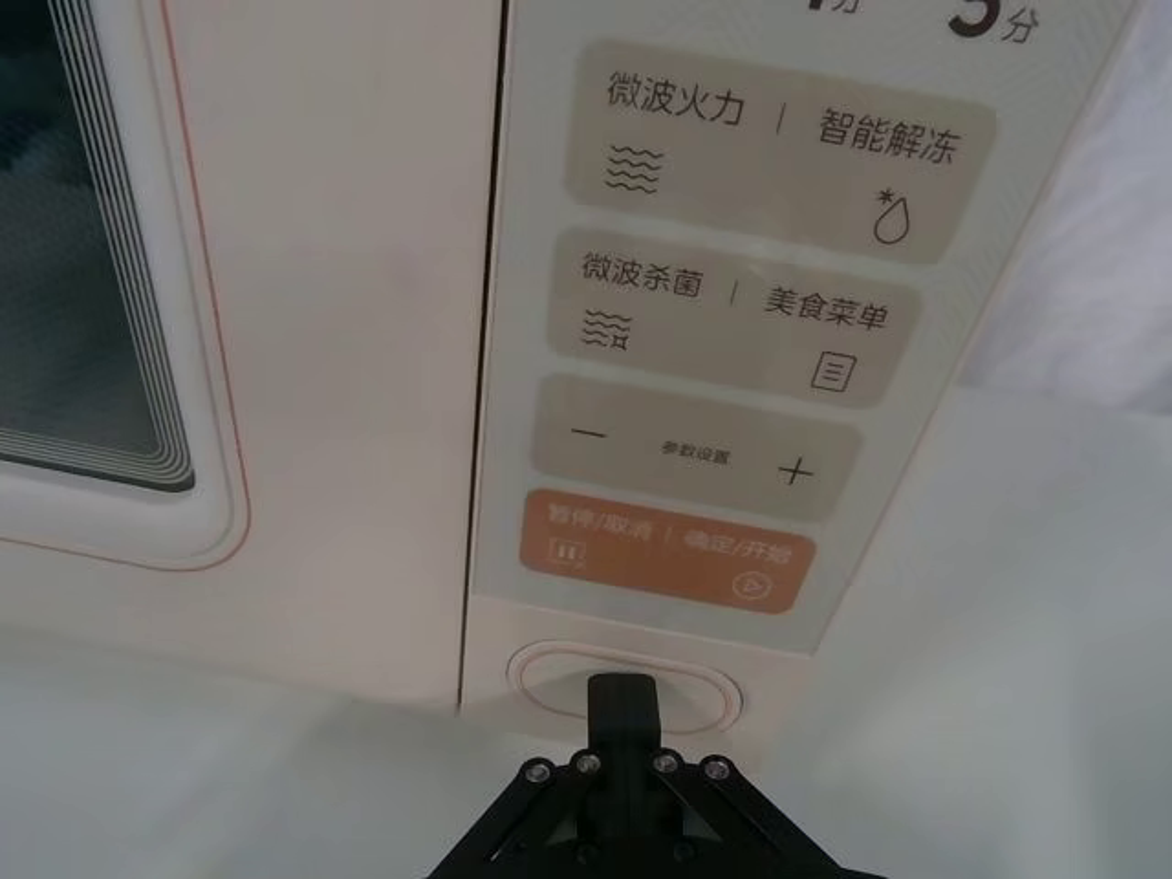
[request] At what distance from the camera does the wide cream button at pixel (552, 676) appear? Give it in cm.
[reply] Maybe 17.5 cm.
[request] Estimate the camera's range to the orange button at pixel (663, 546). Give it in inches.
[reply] The camera is 5.8 in from the orange button at pixel (663, 546).
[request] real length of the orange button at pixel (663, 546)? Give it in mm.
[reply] It's about 58 mm long.
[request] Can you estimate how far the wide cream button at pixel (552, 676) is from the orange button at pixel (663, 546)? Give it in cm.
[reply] Somewhere around 5.1 cm.
